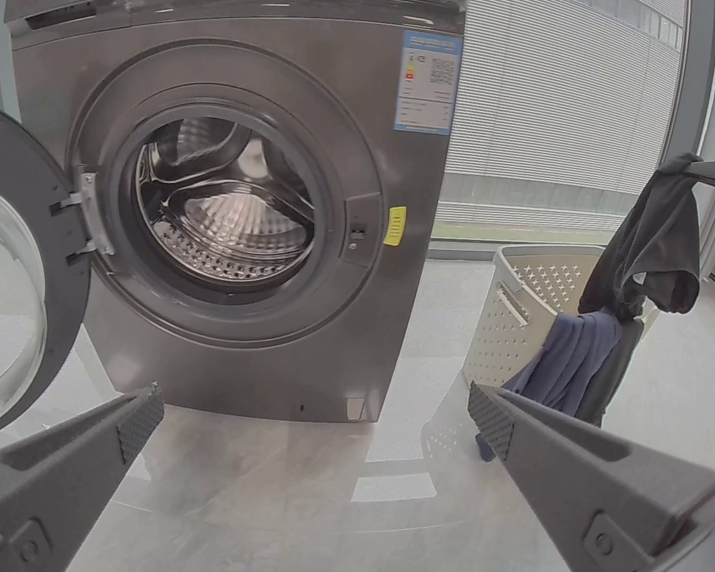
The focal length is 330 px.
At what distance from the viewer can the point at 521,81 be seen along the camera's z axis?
1.016m

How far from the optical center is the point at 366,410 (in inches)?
25.98

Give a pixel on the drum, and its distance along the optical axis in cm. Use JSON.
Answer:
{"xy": [229, 206], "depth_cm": 68.4}

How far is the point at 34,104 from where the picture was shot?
257 mm

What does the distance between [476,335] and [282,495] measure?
54.2cm

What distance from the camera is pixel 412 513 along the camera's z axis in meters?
0.562

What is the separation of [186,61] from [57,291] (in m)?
0.355

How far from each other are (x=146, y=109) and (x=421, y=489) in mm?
778

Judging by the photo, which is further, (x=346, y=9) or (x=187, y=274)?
(x=187, y=274)

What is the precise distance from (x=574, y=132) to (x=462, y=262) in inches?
29.22

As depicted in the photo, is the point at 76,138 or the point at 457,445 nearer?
the point at 76,138

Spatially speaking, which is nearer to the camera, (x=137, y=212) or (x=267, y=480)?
(x=137, y=212)

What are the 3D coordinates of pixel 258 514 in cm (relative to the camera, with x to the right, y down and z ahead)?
(-16.1, 42.0, 51.8)

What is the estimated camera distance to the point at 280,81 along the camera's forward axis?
30.2 centimetres

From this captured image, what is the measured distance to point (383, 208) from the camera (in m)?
0.401

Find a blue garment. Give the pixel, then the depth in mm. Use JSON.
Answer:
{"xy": [573, 363], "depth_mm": 516}

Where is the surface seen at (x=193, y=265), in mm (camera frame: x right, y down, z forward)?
(-289, -29, 533)

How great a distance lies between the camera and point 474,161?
3.907 ft

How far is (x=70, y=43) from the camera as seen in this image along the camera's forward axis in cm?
22.3

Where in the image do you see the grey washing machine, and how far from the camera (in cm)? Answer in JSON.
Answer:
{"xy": [248, 160], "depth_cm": 60.7}
